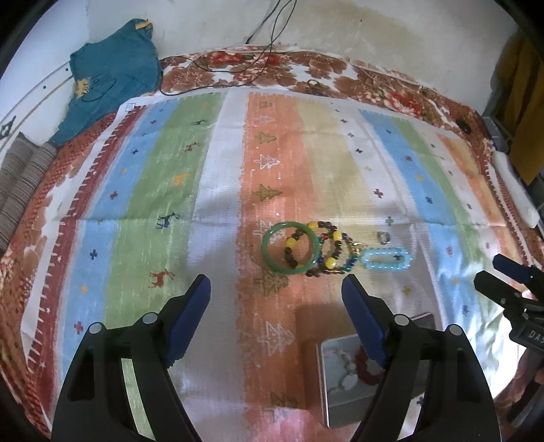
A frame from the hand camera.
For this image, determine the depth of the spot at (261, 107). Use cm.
43.8
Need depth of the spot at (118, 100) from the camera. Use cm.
42.2
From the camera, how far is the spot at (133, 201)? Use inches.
10.9
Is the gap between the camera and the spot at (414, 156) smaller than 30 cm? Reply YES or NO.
NO
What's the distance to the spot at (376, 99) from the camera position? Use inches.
22.5
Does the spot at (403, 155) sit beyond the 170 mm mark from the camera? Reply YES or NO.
YES
